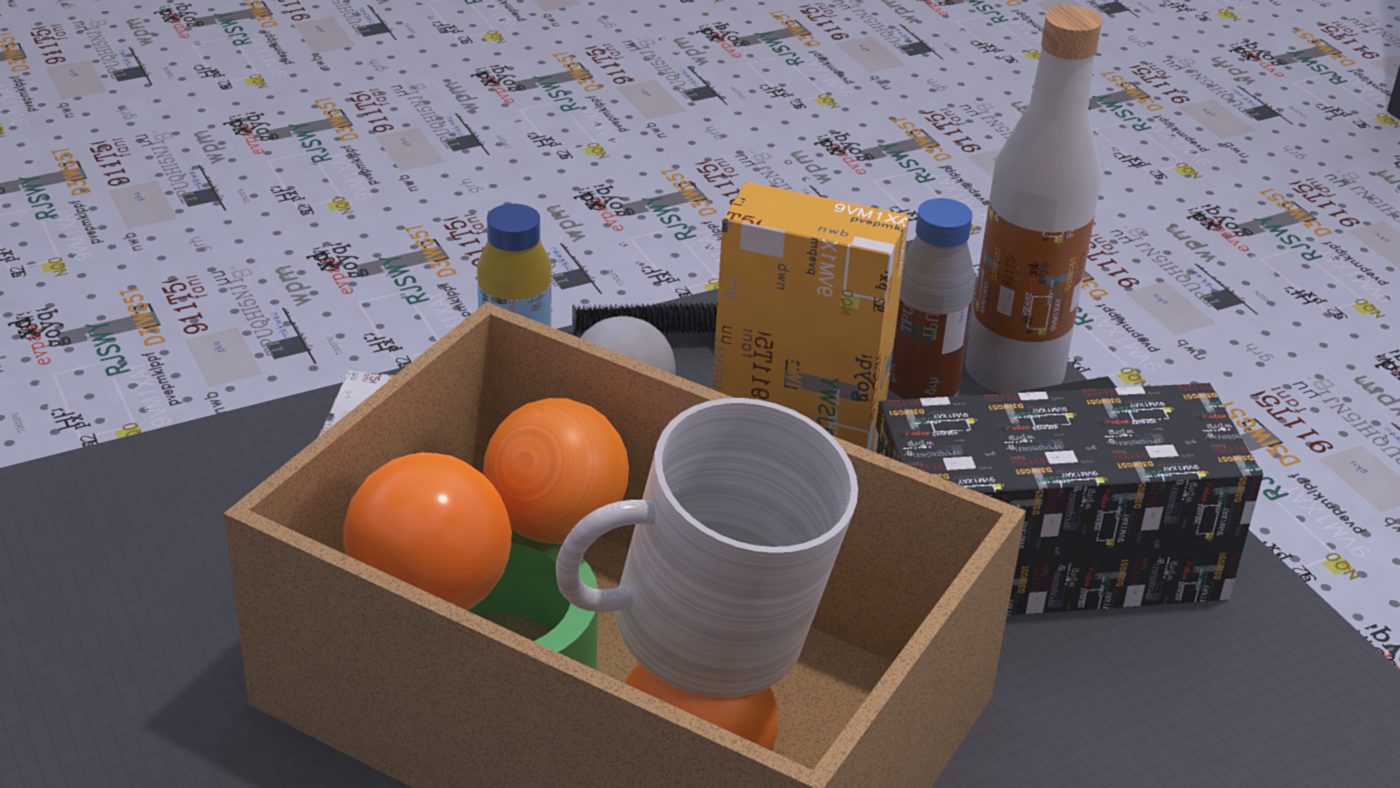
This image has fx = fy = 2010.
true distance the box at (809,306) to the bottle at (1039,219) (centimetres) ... 16.6
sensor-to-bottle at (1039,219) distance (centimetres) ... 111.6
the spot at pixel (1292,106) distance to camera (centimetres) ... 286.3
